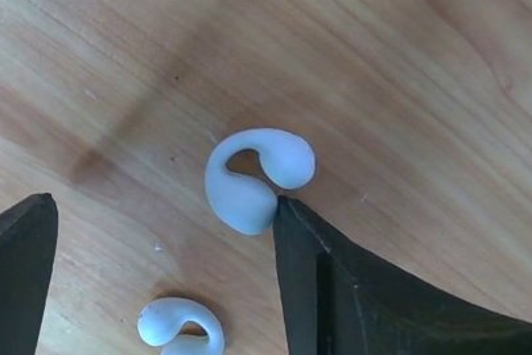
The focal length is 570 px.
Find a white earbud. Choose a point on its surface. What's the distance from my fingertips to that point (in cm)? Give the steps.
Where the fingertips would meet: at (160, 209), depth: about 14.9 cm
White earbud: at (190, 354), depth: about 17.0 cm
Forward = object depth - fingertip depth = 17.0 - 14.9 = 2.1 cm
Right of the fingertips: about 0.8 cm
Down from the fingertips: about 4.6 cm
Distance = sqrt(forward^2 + right^2 + down^2) = sqrt(2.1^2 + 0.8^2 + 4.6^2) = 5.1 cm
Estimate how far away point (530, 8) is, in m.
0.118
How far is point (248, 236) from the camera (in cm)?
15.7
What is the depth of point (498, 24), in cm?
12.0
